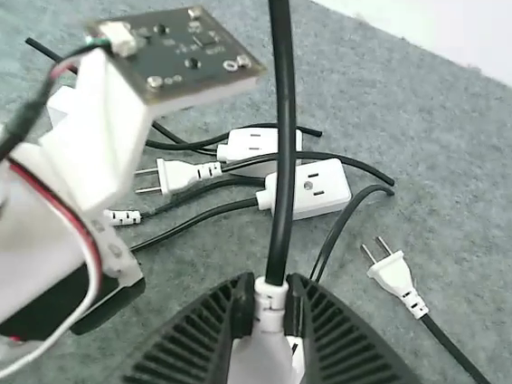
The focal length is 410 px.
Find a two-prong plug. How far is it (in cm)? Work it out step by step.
Position in the image: (391, 272)
Opposite edges: (385, 289), (407, 264)
Size in pixels = √((407 - 385)² + (289 - 264)²) = 33 px
Actual size ≈ 2.0 cm
Distance from the camera = focal length × actual size / size in pixels = 410 × 2.0 / 33 = 24.8 cm
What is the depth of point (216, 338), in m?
0.095
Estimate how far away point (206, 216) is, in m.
0.251
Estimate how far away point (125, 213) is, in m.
0.243
